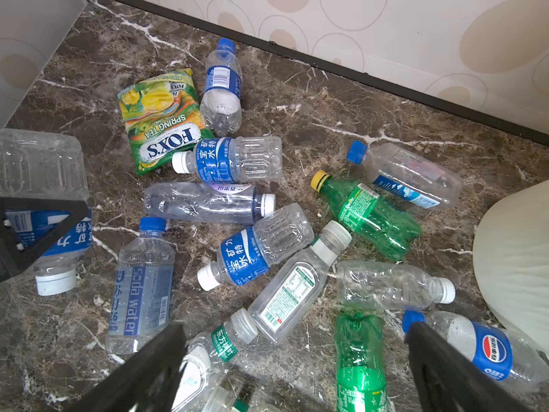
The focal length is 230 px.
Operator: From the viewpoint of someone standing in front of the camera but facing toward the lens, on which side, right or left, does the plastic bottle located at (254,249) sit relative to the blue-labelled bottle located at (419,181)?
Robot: right
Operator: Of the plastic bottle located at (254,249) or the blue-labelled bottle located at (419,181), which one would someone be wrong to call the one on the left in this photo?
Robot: the blue-labelled bottle
